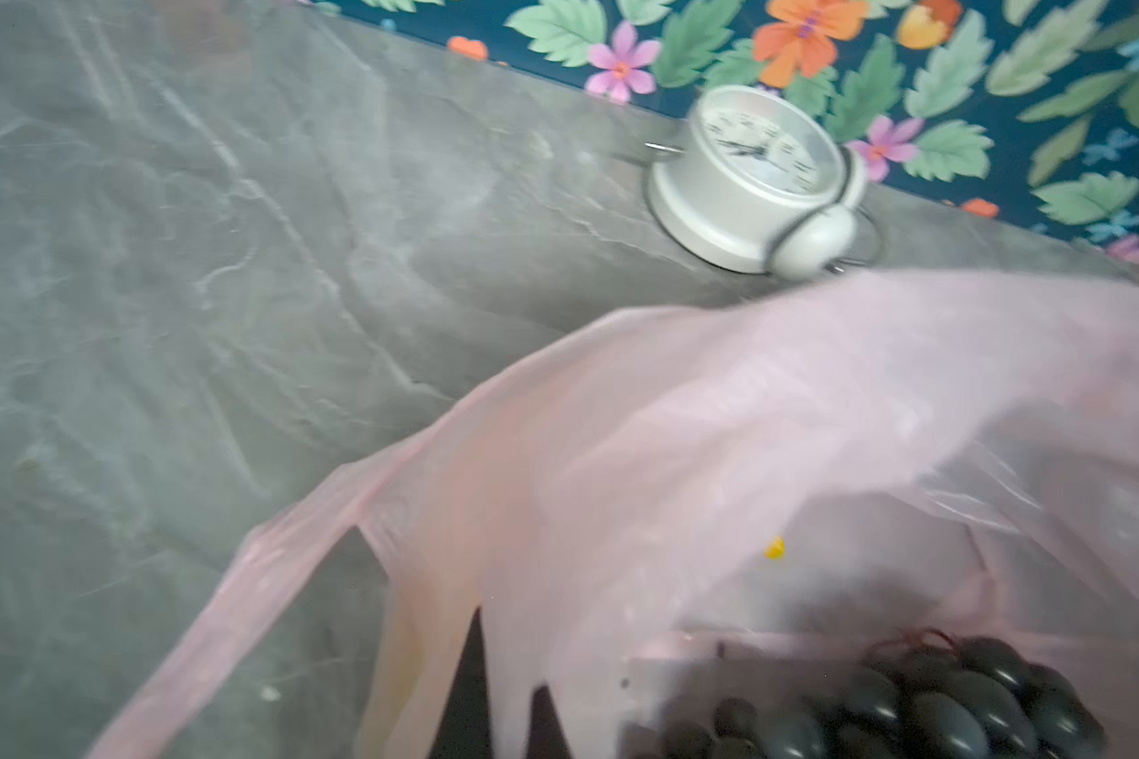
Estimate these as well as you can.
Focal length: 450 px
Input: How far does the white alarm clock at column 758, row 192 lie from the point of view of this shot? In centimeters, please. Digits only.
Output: 26.3
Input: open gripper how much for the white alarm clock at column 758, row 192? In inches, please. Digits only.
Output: 4.5
